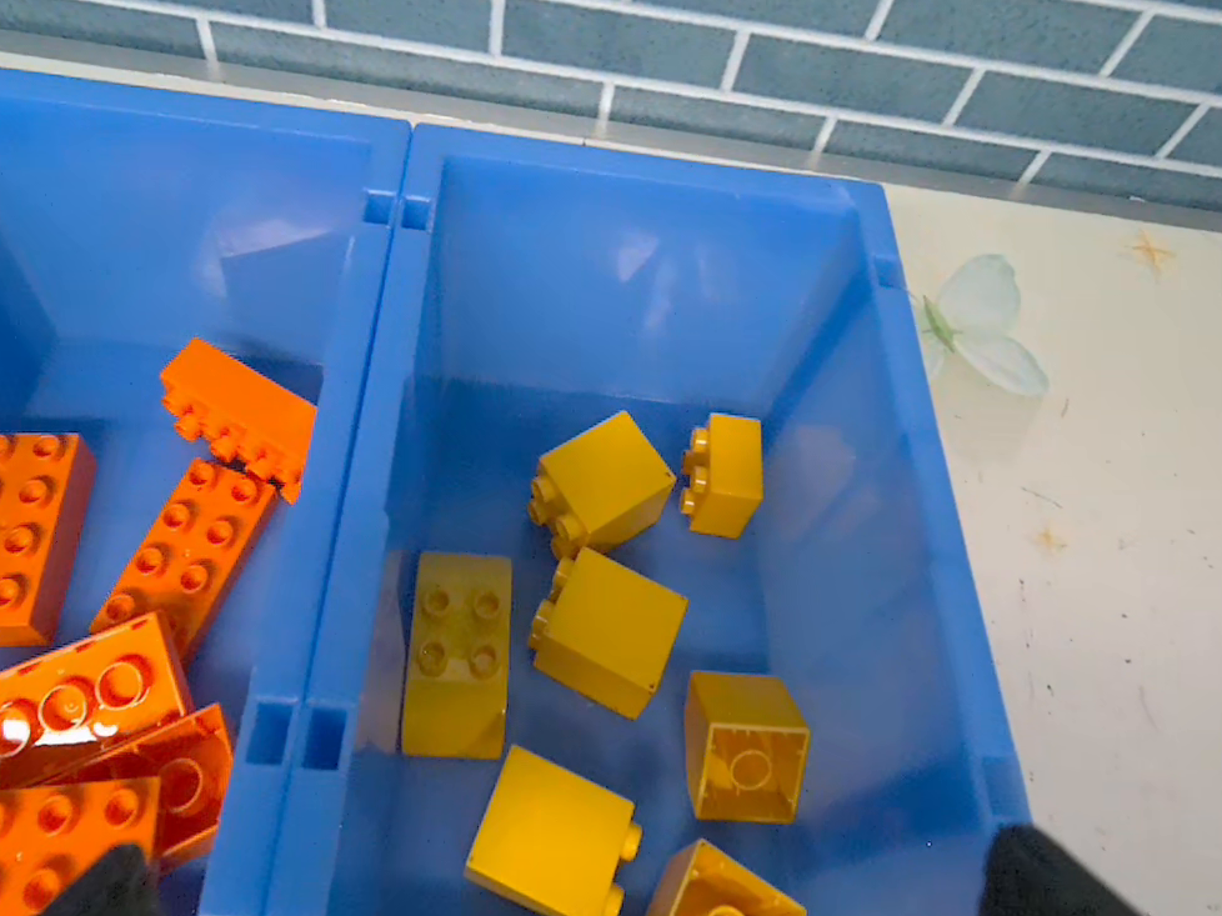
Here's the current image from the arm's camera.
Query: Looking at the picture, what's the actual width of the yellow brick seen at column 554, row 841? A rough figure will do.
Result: 4 cm.
